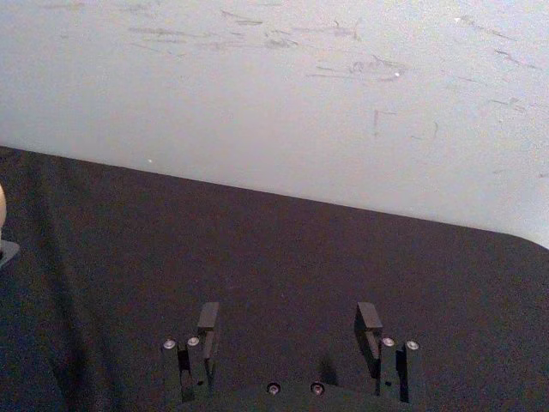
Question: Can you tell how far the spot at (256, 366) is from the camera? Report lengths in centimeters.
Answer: 23.1

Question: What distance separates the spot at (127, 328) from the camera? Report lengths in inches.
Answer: 9.4

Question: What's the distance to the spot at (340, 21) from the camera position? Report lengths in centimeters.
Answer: 30.4

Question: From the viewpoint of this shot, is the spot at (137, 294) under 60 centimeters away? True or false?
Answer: True.

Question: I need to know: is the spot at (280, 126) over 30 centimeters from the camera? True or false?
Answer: True.

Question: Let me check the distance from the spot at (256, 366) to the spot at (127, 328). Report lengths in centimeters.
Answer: 9.6

